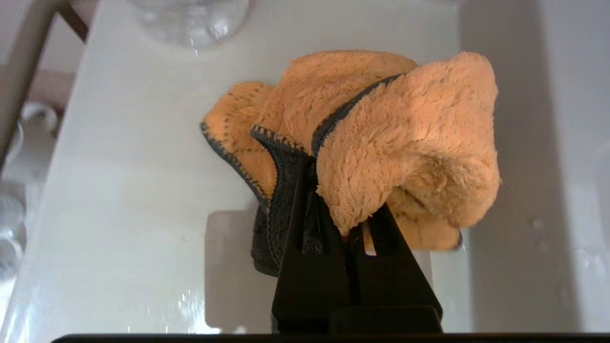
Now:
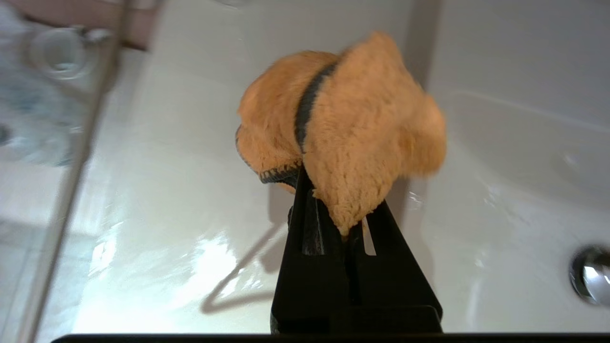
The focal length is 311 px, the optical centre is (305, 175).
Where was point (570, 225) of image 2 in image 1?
out of view
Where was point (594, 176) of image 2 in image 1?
out of view
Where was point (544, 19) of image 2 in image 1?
out of view
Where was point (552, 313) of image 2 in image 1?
out of view
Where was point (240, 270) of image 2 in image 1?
out of view
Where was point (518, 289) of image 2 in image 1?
out of view
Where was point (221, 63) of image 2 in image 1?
[194, 137]
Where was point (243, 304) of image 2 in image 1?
out of view
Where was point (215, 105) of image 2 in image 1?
[189, 207]
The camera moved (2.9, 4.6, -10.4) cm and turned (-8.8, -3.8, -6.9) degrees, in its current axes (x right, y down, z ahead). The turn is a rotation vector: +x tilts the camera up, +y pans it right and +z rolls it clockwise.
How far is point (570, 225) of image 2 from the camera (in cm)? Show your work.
Same point in image 1: out of view, so can't triangulate
Depth by eye ~ 36.8 cm
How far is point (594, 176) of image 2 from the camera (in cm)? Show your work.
Same point in image 1: out of view, so can't triangulate
Depth by eye ~ 32.7 cm
